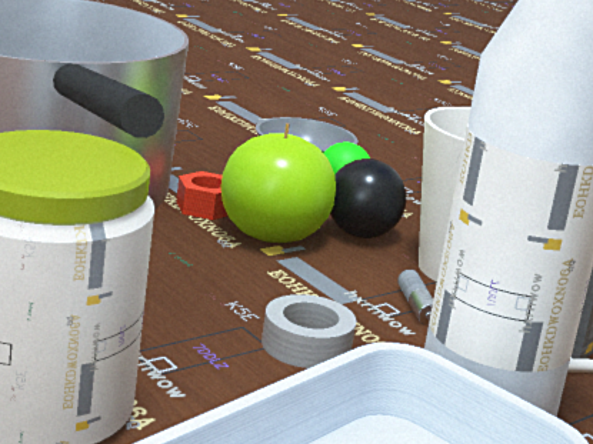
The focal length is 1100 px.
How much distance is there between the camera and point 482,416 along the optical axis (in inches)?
20.90

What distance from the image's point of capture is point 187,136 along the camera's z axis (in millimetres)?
946

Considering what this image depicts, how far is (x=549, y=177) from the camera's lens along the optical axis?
1.670 ft

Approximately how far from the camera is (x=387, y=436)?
54.7cm

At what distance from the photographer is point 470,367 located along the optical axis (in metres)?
0.553

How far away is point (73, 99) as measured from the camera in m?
0.636

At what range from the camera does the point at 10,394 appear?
481mm

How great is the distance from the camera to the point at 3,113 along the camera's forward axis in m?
0.688

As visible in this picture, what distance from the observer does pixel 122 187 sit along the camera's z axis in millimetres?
469
